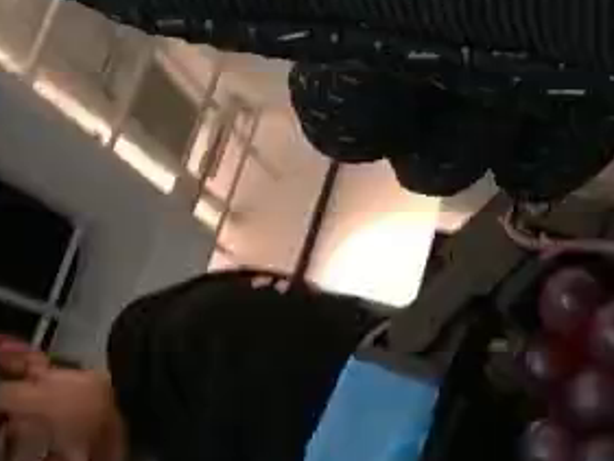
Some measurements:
Q: How far away does the person seen at (75, 414) sit from the point where this was shot (inches)? A rough figure will do. Digits only.
A: 29
Q: Distance of the spot at (612, 446) from camera < 11 inches?
A: Yep.
Q: camera to the spot at (261, 339) distance pls
In inches, please. A rough figure will do. Digits only.
A: 28
Q: Does the spot at (510, 173) appear closer to the camera than the spot at (140, 400) in this picture?
A: Yep.
Q: For this image, determine the depth of the spot at (532, 154). In inches, please. A rough figure will do. Digits only.
A: 5
